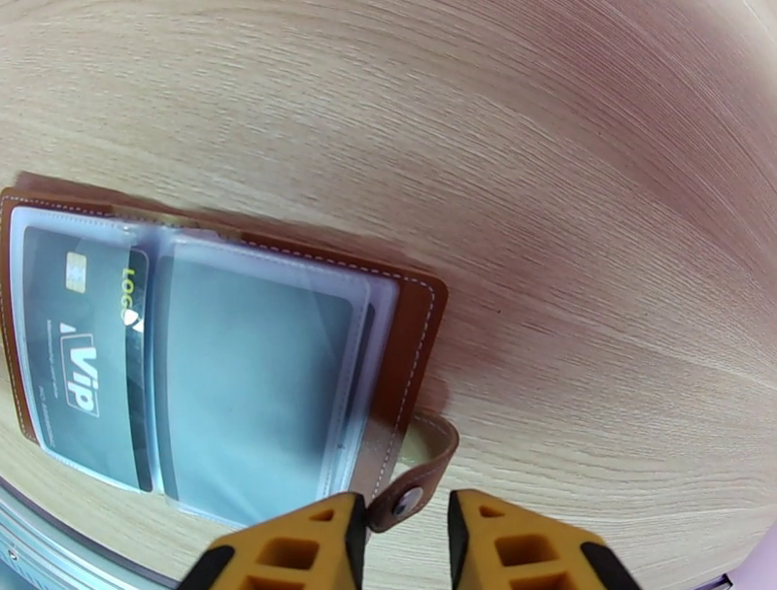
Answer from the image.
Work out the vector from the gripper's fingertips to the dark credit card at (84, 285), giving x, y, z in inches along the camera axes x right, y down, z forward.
(-3.7, -2.1, -0.1)
